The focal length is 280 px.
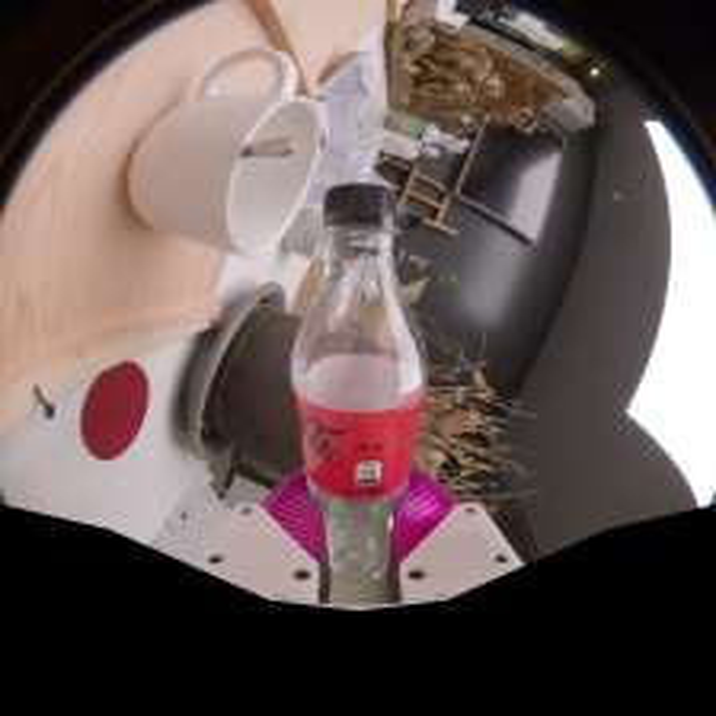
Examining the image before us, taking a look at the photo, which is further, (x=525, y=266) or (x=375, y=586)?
(x=375, y=586)

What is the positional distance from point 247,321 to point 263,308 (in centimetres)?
4.6

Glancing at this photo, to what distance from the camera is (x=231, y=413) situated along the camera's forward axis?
0.290 meters

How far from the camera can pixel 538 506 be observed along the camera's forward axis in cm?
161.7

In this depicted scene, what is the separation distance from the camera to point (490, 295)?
2.289m

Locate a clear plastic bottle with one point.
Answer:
[359, 346]

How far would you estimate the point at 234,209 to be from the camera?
0.147 m

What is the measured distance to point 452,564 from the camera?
0.062 m

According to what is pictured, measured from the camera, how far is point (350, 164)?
1.556 feet

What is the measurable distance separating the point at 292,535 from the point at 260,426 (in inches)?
8.80

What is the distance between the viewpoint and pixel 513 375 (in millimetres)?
2546

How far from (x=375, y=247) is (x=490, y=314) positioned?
258.1 cm

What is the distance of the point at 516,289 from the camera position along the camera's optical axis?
2.253m

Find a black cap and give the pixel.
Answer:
(359, 209)

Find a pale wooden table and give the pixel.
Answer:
(129, 129)

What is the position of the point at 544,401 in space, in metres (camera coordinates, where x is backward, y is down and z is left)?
(-2.119, 0.409, -1.693)

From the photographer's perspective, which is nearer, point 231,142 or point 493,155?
point 231,142

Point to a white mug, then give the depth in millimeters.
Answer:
[225, 155], 71 millimeters

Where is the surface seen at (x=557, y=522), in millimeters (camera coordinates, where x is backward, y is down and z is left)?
(-1323, 1202, -1432)

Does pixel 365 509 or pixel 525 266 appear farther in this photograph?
pixel 525 266

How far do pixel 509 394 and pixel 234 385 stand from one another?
292.0 centimetres
